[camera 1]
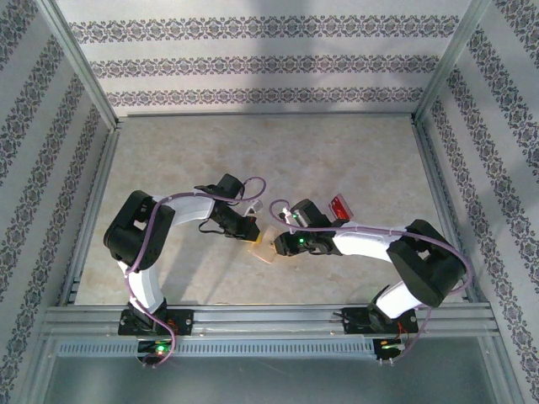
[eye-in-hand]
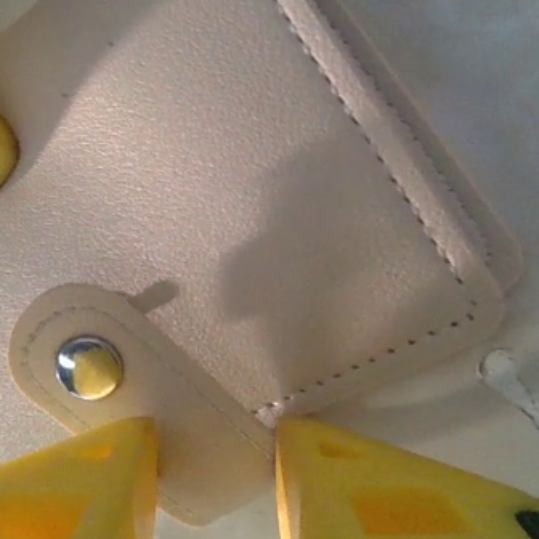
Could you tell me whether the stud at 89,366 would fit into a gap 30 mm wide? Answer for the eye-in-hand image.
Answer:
Yes
